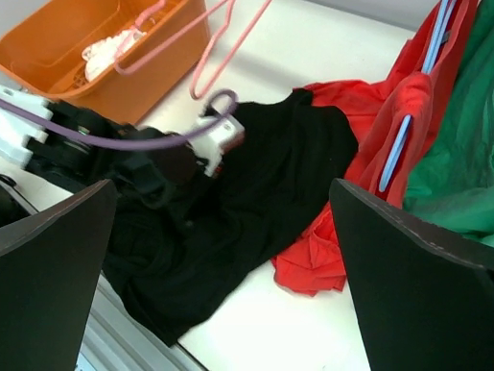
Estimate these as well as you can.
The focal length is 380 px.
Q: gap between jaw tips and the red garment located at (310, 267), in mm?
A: approx 362 millimetres
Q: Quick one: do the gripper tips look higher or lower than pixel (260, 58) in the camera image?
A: The gripper tips are lower in the camera image.
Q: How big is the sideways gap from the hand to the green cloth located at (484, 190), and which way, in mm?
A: Just about 206 millimetres right.
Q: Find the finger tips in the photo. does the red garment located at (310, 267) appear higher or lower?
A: In the photo, the red garment located at (310, 267) appears lower than the finger tips.
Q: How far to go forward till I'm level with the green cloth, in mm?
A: 77 millimetres along the approach axis.
